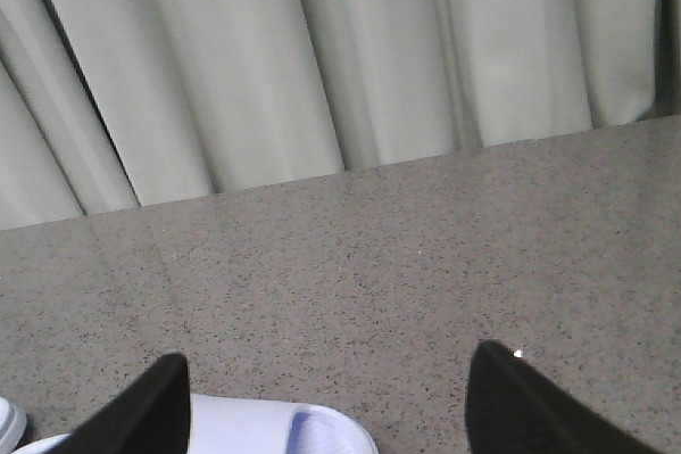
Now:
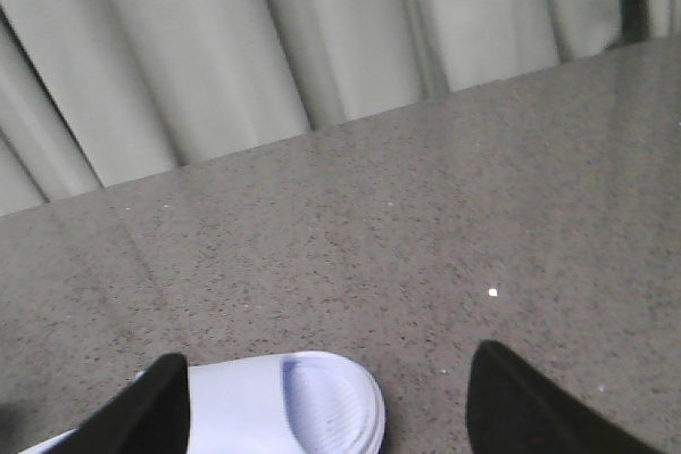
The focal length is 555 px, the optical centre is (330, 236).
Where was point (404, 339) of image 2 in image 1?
[427, 391]
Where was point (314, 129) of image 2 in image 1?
[348, 169]
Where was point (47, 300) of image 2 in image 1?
[80, 312]
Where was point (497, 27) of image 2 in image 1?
[535, 90]
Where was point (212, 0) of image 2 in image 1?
[265, 41]
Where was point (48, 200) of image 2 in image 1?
[86, 213]
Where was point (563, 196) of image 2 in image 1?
[591, 263]
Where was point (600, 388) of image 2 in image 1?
out of view
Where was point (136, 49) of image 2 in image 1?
[188, 79]
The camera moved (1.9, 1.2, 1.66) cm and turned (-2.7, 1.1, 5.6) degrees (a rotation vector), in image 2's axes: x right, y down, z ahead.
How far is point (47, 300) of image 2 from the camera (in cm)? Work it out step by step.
In image 1: (80, 312)
Lens distortion: small
Corrected for the turn = (80, 312) rotated by (2.7, -1.1, -5.6) degrees = (76, 311)
Disparity in x = 76 − 47 = 29 px
Pixels from centre = 76 − 330 = -254 px
Depth = (focal length × move right − pixels from centre × move ahead) ÷ disparity = (555 × 1.9 − (-254) × 1.66) ÷ 29 = (1054.5 − (-421.64)) ÷ 29 = 1476.14 ÷ 29 = 50.9 cm
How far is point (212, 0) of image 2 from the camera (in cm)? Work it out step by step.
In image 1: (265, 41)
Lens distortion: small
Corrected for the turn = (265, 41) rotated by (2.7, -1.1, -5.6) degrees = (233, 19)
Disparity in x = 233 − 212 = 21 px
Pixels from centre = 233 − 330 = -97 px
Depth = (focal length × move right − pixels from centre × move ahead) ÷ disparity = (555 × 1.9 − (-97) × 1.66) ÷ 21 = (1054.5 − (-161.02)) ÷ 21 = 1215.52 ÷ 21 = 57.9 cm
